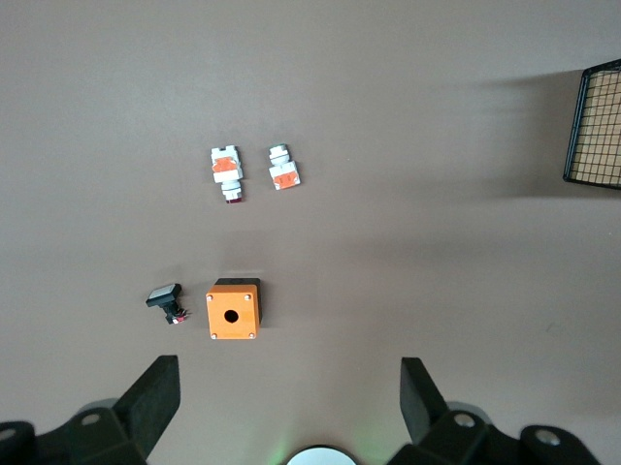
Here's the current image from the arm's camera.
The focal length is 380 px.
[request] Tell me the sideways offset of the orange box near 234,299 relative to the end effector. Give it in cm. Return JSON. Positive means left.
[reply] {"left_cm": 10.9}
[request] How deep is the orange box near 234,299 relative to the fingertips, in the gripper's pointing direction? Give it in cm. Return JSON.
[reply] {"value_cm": 39.6}
